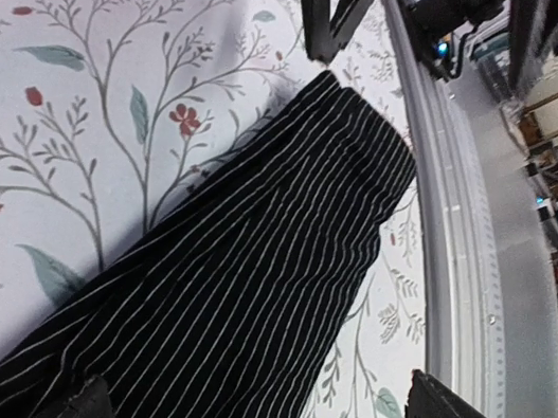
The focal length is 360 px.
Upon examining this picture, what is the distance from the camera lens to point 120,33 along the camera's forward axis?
14.5cm

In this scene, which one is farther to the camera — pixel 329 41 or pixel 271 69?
pixel 271 69

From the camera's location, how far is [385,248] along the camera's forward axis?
216mm

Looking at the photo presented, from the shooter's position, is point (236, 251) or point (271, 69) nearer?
point (236, 251)

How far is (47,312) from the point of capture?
9.4cm

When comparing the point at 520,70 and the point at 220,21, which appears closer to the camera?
the point at 520,70

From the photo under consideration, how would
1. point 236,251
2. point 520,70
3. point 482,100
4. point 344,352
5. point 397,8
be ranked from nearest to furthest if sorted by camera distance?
point 520,70 < point 236,251 < point 344,352 < point 397,8 < point 482,100

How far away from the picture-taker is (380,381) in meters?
0.177

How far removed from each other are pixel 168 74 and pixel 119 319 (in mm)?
112

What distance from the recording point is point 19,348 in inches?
3.19

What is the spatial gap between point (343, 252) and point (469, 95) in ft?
1.589

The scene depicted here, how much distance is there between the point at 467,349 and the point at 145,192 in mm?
267

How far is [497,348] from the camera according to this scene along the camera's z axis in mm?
288

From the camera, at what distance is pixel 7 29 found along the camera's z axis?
4.29 inches

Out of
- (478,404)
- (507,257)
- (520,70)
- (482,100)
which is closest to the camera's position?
(520,70)

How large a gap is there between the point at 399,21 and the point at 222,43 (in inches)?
12.72

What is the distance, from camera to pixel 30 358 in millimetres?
81

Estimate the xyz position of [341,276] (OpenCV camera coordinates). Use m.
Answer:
(0.029, 0.031, 0.162)

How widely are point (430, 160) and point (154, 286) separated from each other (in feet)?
0.917

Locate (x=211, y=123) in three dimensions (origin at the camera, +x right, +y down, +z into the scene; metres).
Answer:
(-0.031, -0.040, 0.162)

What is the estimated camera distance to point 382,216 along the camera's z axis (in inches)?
7.57

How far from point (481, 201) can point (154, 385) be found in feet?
1.250

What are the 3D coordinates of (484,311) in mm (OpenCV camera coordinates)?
(189, 92, 286)
